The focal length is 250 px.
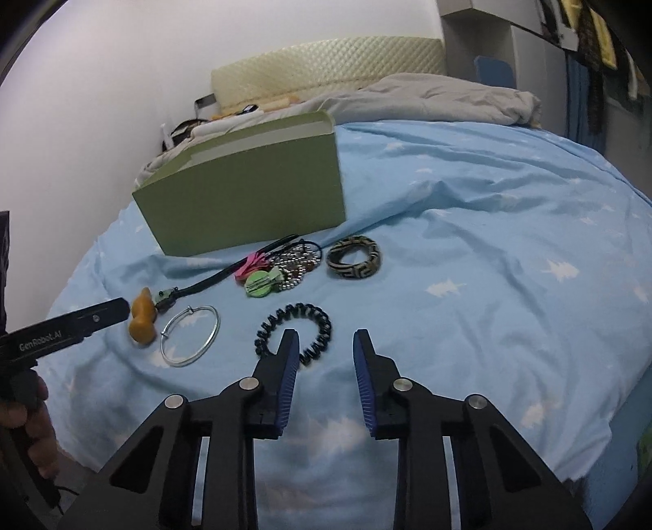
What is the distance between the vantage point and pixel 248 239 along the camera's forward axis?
278 mm

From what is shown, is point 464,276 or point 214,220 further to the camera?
point 214,220

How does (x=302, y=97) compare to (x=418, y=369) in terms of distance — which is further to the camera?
(x=302, y=97)

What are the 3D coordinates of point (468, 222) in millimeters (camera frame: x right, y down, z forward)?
(157, -54, 238)

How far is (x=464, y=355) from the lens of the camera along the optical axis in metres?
0.14

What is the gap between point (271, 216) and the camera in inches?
10.26

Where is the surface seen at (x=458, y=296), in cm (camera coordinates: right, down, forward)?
(10.4, 1.9, 17.5)

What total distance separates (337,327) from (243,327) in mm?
75

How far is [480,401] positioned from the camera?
0.06 m

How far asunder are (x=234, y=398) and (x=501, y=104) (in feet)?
3.55

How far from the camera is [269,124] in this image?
340 mm

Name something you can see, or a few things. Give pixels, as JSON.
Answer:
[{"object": "black spiral hair tie", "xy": [315, 316]}, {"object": "patterned bangle", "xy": [355, 274]}]

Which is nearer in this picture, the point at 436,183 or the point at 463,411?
the point at 463,411

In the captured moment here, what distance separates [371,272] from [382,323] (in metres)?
0.05

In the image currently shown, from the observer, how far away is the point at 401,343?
0.510 feet

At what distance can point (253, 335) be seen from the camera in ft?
0.60

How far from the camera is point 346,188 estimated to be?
0.34 m

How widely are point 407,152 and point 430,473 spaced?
18.81 inches
